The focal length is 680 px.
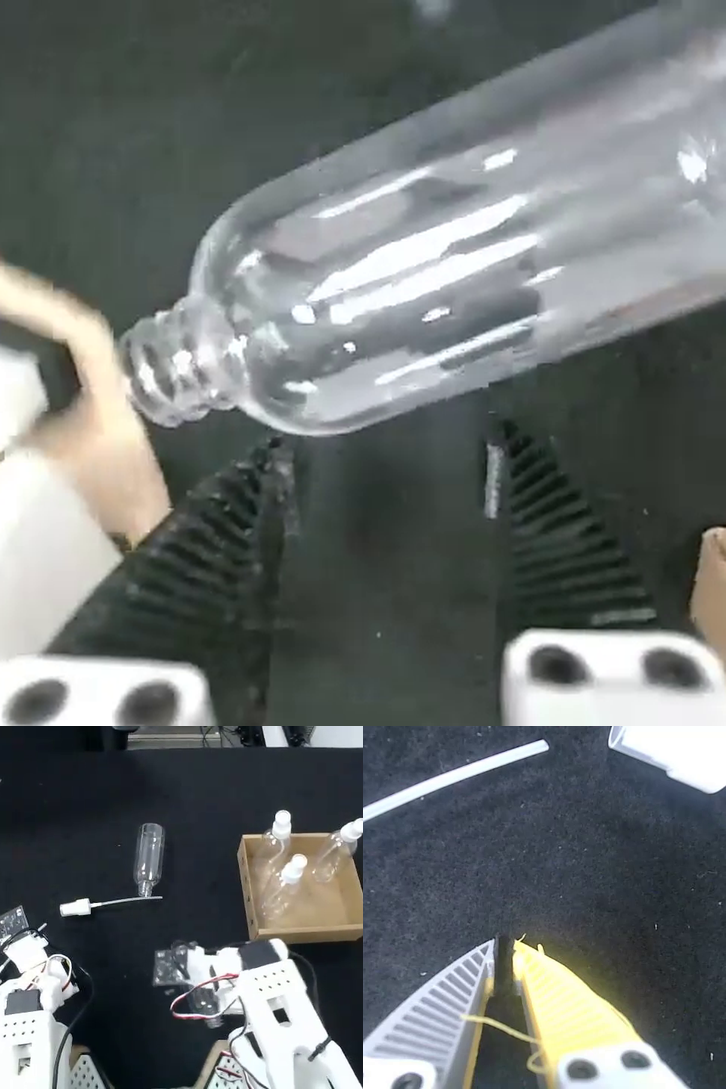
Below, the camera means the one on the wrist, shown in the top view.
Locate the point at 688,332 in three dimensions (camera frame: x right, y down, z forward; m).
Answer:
(0.065, -0.006, 0.135)

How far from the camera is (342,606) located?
0.581 feet

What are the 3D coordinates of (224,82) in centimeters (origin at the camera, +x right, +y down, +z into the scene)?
(-2.3, -4.8, 11.7)

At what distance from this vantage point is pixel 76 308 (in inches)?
5.40

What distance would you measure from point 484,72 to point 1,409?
0.359 feet

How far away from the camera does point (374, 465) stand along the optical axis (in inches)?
6.13

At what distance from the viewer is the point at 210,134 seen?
0.397ft

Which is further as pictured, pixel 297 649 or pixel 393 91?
pixel 297 649

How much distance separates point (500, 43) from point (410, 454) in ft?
0.279

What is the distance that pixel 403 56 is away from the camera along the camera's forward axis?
11.4cm

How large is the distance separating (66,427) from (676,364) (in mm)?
129

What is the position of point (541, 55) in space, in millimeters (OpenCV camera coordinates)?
(30, -51, 113)

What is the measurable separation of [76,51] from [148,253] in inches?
1.40

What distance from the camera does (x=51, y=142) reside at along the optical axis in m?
0.123

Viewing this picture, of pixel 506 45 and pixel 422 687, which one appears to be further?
pixel 422 687

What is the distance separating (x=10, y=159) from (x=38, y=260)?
1.9cm

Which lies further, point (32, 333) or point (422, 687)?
point (422, 687)

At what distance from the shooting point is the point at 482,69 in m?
0.115

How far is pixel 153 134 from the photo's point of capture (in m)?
0.121

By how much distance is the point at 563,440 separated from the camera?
0.149 m

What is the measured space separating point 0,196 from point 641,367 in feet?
0.420
